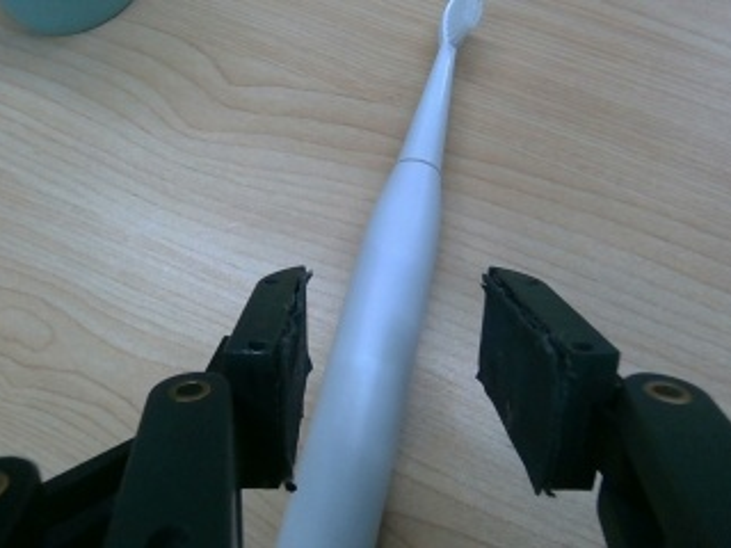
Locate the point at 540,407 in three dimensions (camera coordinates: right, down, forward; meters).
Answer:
(0.026, 0.020, 0.076)

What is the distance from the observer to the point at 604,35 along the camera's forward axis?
20.0 centimetres

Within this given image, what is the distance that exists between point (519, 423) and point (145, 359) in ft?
0.409

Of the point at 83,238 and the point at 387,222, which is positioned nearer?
the point at 387,222

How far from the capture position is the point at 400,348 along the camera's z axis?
0.476 ft

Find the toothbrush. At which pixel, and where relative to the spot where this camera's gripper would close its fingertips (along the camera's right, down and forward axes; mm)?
(387, 284), offset (0, -3, 36)

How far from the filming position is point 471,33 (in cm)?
20.3

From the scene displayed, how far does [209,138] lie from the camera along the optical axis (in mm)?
190

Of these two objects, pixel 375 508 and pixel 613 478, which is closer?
pixel 613 478

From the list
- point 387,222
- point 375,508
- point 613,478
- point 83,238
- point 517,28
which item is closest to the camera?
point 613,478

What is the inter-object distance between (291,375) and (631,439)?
49 millimetres

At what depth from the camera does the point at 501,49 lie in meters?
0.200

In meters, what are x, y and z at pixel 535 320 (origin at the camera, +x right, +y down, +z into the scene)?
(0.027, 0.007, 0.079)

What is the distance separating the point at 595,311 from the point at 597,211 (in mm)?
37

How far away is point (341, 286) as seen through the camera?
6.56 inches

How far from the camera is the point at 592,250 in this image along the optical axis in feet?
0.550

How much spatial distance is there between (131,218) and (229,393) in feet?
0.445

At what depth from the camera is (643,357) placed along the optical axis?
6.08 inches
